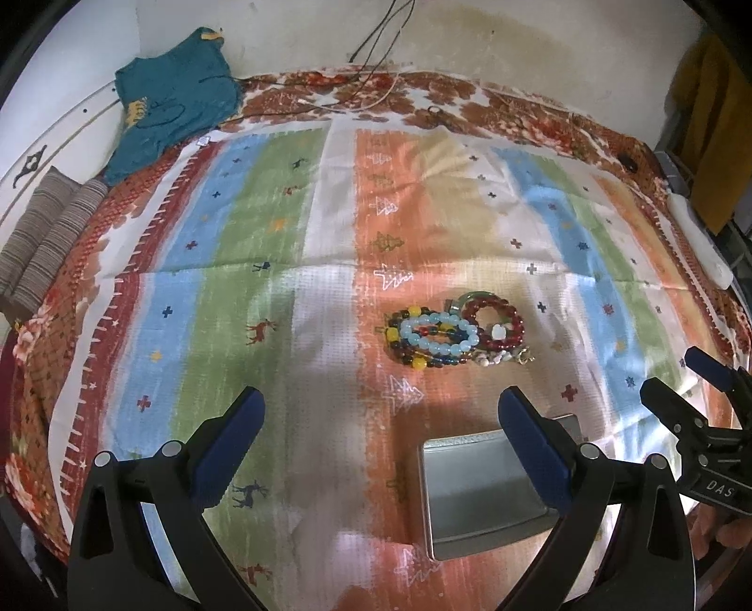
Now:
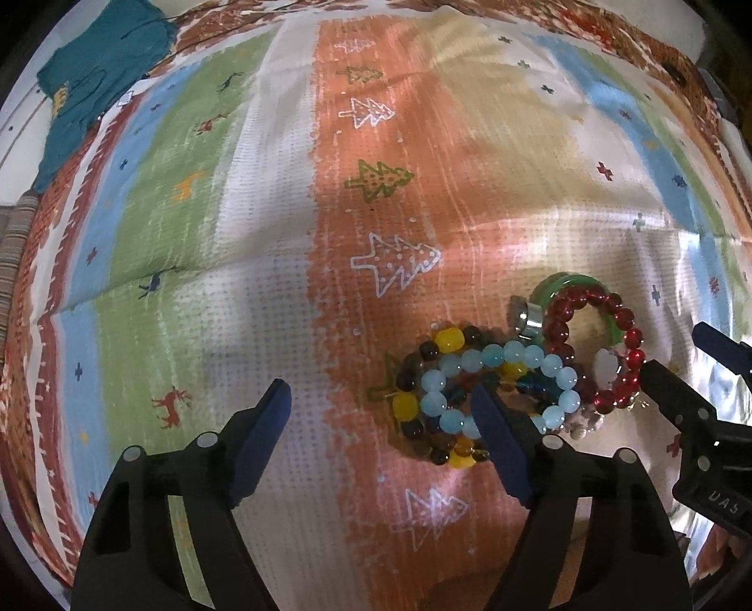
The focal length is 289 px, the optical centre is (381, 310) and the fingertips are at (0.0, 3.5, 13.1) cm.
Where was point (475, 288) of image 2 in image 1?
[428, 292]
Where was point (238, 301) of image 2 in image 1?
[317, 281]
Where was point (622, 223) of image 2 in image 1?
[518, 269]
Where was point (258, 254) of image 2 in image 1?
[329, 263]
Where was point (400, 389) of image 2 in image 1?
[390, 327]
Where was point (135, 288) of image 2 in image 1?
[250, 266]
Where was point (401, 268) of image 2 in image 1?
[394, 278]
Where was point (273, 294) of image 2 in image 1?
[335, 281]
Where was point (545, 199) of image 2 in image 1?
[468, 256]
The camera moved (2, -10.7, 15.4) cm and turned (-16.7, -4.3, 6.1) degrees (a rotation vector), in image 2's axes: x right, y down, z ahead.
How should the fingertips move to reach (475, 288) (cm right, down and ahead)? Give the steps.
Same point in image 1: (428, 292)
Lens distortion: small
Corrected for the turn = (428, 292) rotated by (16.7, 4.3, -6.1) degrees = (448, 196)
Parallax in y = 196 − 288 = -92 px
Pixels from centre = 196 − 310 = -114 px
Depth = (focal length × move down − pixels from centre × move ahead) ÷ parallax = (289 × (-10.7) − (-114) × 15.4) ÷ (-92) = (-3092.3 − (-1755.6)) ÷ (-92) = -1336.7 ÷ (-92) = 14.5 cm
Right of the camera ≈ 4.9 cm
Down from the camera ≈ -1.1 cm
Offset = (right, down, depth) − fingertips = (4.9, -1.1, 14.5) − (0.0, 3.5, 13.1) = (4.9, -4.6, 1.4) cm
Between the fingers? no
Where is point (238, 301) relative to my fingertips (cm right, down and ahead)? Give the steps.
Same point in image 1: (317, 281)
Lens distortion: small
Corrected for the turn = (317, 281) rotated by (16.7, 4.3, -6.1) degrees = (328, 198)
Parallax in y = 198 − 301 = -103 px
Pixels from centre = 198 − 310 = -112 px
Depth = (focal length × move down − pixels from centre × move ahead) ÷ parallax = (289 × (-10.7) − (-112) × 15.4) ÷ (-103) = (-3092.3 − (-1724.8)) ÷ (-103) = -1367.5 ÷ (-103) = 13.3 cm
Right of the camera ≈ -7.2 cm
Down from the camera ≈ -0.4 cm
Offset = (right, down, depth) − fingertips = (-7.2, -0.4, 13.3) − (0.0, 3.5, 13.1) = (-7.2, -3.9, 0.2) cm
Between the fingers? no
